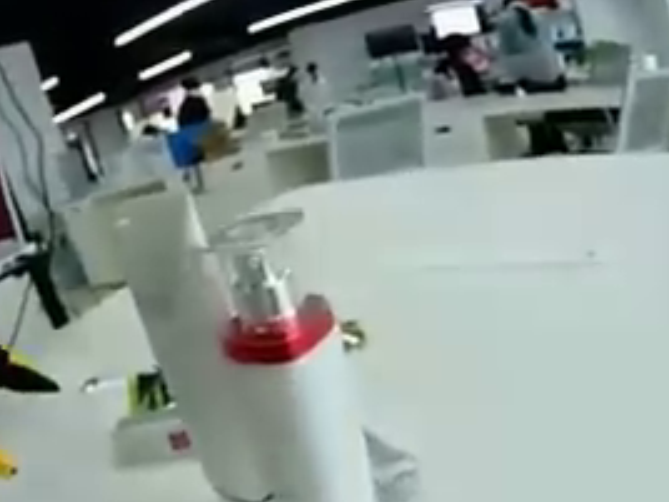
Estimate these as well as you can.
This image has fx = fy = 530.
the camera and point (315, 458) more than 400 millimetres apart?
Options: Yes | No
No
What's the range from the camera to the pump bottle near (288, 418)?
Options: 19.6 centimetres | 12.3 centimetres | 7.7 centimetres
19.6 centimetres
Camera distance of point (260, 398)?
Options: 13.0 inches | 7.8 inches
7.8 inches
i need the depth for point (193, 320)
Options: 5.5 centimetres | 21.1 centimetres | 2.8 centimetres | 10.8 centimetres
21.1 centimetres
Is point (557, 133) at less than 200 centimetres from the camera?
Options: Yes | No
No
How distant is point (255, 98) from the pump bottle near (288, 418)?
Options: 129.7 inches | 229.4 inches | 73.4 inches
229.4 inches
